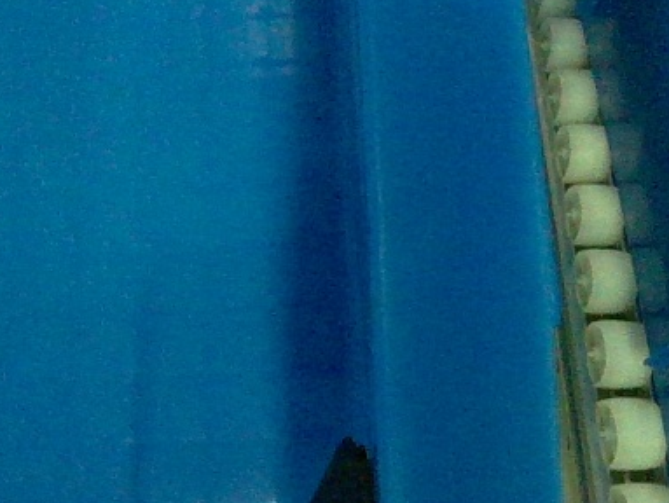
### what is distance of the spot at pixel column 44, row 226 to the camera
About 232 millimeters

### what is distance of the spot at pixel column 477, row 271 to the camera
About 64 millimeters

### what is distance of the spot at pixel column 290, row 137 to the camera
About 241 millimeters

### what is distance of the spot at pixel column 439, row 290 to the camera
About 64 millimeters

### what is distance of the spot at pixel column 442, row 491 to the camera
About 62 millimeters

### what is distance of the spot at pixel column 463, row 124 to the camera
About 68 millimeters

